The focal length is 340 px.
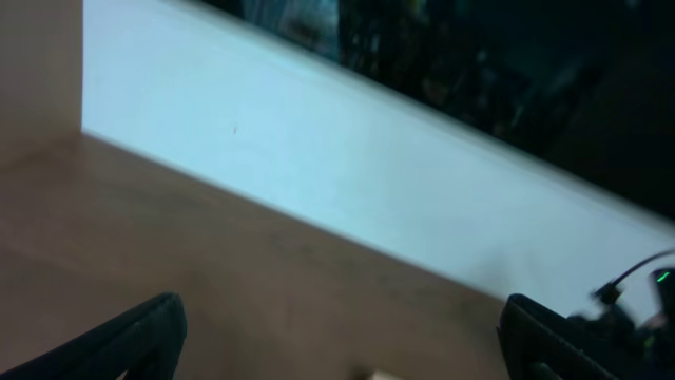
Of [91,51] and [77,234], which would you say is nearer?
[77,234]

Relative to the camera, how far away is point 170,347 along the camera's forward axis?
88 millimetres

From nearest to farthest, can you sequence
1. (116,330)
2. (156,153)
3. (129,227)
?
1. (116,330)
2. (129,227)
3. (156,153)

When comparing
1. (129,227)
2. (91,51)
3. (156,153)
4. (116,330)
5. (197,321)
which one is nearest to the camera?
(116,330)

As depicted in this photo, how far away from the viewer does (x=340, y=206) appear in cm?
87.2

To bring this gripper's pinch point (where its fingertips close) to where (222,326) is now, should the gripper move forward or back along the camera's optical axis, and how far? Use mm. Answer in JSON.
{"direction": "forward", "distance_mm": 496}

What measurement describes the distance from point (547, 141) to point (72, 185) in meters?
1.04

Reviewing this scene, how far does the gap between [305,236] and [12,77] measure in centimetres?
64.5

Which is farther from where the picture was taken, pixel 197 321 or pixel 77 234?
pixel 77 234

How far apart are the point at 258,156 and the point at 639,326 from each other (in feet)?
2.48

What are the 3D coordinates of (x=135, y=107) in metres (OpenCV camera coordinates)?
(-0.472, -0.192, 0.784)

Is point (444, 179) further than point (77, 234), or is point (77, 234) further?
point (444, 179)

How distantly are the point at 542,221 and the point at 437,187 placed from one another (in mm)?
286

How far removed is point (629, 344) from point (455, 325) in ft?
1.26

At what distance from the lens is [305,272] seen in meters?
0.76

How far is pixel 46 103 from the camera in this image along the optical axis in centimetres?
70.1

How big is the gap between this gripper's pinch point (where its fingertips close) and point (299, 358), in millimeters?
574

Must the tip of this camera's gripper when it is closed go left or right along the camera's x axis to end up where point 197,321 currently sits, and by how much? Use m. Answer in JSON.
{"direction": "left", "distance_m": 0.242}

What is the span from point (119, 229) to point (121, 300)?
6.42 inches

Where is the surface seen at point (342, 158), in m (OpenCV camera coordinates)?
(0.005, -0.074, 0.806)

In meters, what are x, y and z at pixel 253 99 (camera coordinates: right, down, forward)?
(-0.190, -0.199, 0.752)

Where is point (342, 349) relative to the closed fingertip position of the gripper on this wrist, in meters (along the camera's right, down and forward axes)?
(0.005, 0.268, 0.552)

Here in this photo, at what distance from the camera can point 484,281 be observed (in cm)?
96.3

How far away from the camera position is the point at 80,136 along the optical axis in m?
0.82

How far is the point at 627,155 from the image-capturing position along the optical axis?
2.545 feet

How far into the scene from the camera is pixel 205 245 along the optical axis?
28.08 inches

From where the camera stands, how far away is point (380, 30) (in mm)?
693
